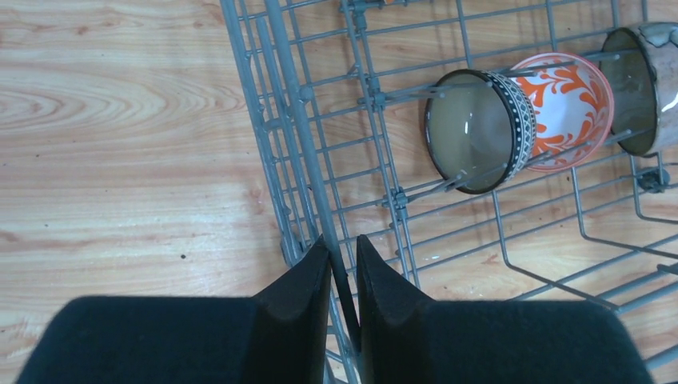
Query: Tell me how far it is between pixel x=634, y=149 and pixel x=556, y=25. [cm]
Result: 17.6
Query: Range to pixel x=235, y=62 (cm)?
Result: 32.7
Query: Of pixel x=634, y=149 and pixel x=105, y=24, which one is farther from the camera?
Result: pixel x=634, y=149
